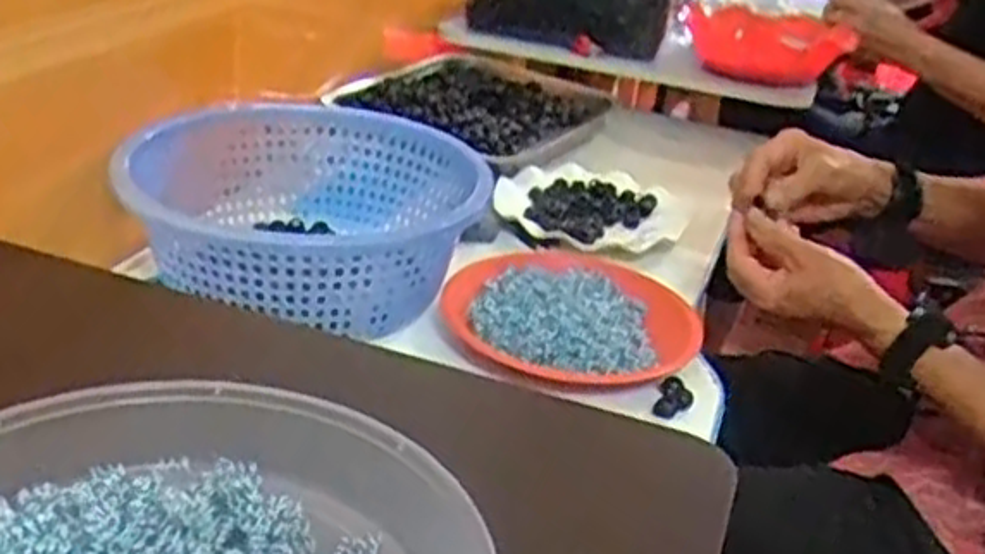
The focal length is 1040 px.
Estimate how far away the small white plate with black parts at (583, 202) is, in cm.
102.6
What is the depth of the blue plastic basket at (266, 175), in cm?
82.7
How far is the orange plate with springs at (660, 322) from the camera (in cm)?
80.1
